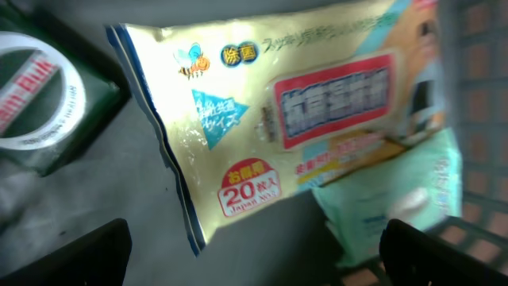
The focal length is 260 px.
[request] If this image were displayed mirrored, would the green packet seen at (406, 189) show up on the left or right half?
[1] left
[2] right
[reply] 1
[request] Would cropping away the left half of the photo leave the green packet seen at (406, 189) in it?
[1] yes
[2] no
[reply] 1
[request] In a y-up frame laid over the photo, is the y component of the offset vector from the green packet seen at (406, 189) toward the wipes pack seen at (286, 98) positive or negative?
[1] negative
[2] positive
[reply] 2
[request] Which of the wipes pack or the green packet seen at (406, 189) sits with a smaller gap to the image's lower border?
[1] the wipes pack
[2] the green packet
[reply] 2
